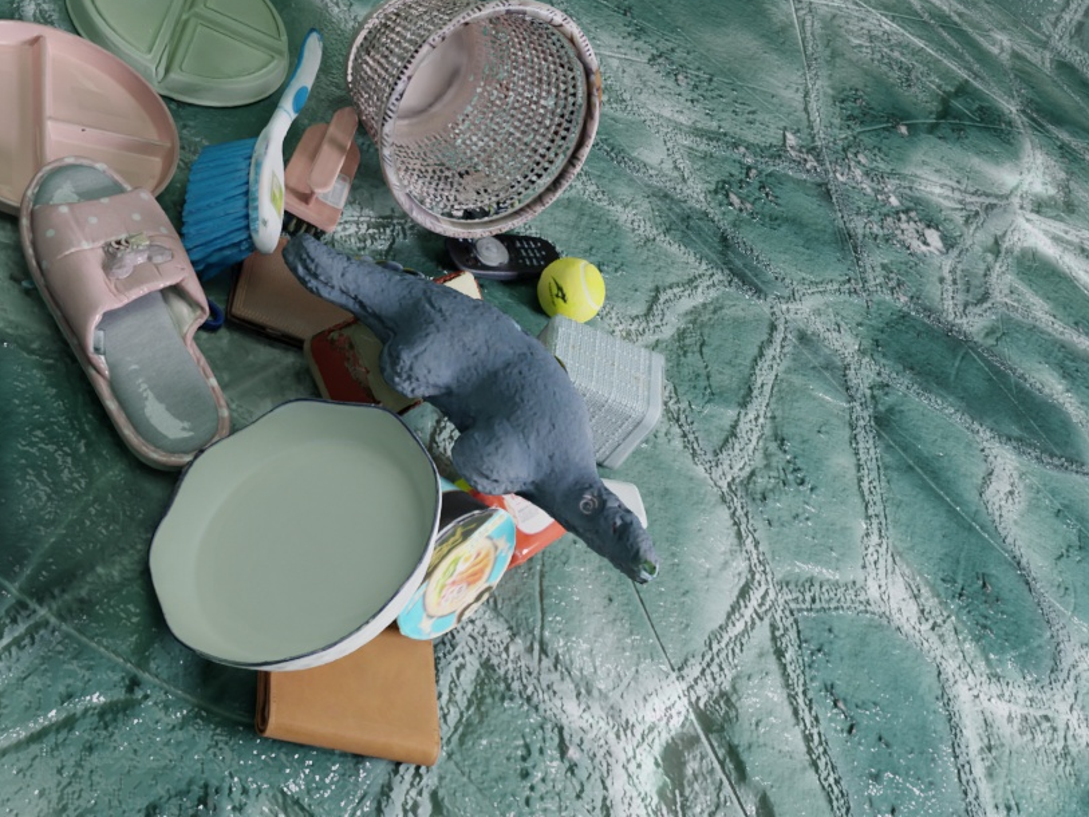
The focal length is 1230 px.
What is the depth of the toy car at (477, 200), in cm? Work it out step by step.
Endpoints: (448, 204), (516, 204)
Real size ≈ 6.9 cm
Apparent size = 516 − 448 = 68 px
Depth = focal length × real size ÷ apparent size = 1230 × 6.9 ÷ 68 = 124.8 cm
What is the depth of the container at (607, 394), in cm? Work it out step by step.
Endpoints: (553, 317), (621, 463)
Real size ≈ 14.5 cm
Apparent size = √((621 − 553)² + (463 − 317)²) = 161 px
Depth = focal length × real size ÷ apparent size = 1230 × 14.5 ÷ 161 = 110.8 cm
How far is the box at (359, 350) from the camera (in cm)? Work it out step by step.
Endpoints: (312, 377), (483, 298)
Real size ≈ 15.6 cm
Apparent size = √((483 − 312)² + (377 − 298)²) = 188 px
Depth = focal length × real size ÷ apparent size = 1230 × 15.6 ÷ 188 = 102.1 cm
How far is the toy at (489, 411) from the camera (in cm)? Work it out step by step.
Endpoints: (291, 237), (655, 574)
Real size ≈ 37.0 cm
Apparent size = √((655 − 291)² + (574 − 237)²) = 496 px
Depth = focal length × real size ÷ apparent size = 1230 × 37.0 ÷ 496 = 91.8 cm
